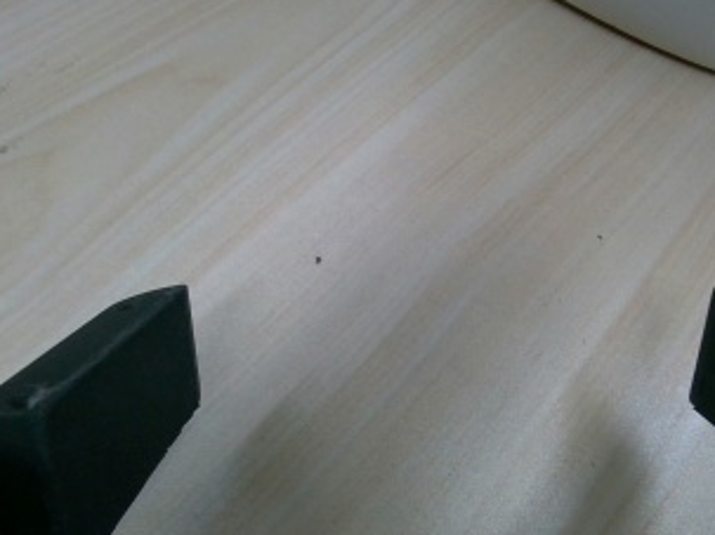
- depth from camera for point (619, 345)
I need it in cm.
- 12 cm
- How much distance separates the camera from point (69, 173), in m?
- 0.15 m
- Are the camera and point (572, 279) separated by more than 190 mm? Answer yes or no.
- no
